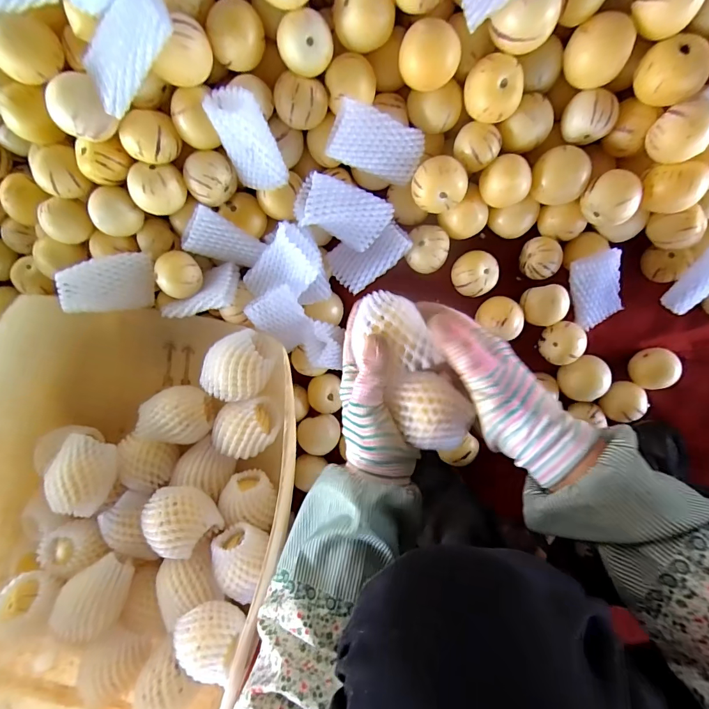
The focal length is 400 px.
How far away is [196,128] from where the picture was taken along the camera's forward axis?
368mm

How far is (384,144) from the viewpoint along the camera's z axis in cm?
37.3

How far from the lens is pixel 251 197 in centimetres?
42.9

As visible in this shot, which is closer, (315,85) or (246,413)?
(315,85)

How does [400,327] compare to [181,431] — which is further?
[181,431]

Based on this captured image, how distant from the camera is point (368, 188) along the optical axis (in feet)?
1.45

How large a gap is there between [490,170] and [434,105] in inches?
3.13

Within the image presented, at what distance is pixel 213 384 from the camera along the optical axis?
1.338ft

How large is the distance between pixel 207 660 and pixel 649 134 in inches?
24.18

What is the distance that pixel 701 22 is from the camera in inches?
12.86

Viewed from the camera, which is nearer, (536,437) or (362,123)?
(536,437)

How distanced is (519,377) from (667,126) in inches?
10.42

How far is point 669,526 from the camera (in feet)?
0.80

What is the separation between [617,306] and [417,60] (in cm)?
32.8

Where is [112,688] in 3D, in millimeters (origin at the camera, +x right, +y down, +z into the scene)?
(-239, 330, 399)

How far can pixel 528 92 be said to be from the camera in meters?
0.36

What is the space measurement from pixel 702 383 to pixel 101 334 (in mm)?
713

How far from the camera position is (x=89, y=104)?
328 millimetres

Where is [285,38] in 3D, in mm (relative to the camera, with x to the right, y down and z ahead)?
(-56, -258, 329)

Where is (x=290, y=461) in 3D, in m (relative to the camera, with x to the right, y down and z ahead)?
(-0.061, 0.102, 0.383)

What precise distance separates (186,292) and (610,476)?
41.0 centimetres

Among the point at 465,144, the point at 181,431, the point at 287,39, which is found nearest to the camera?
the point at 287,39

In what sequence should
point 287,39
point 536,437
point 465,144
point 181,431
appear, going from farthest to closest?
point 181,431 > point 465,144 > point 287,39 > point 536,437
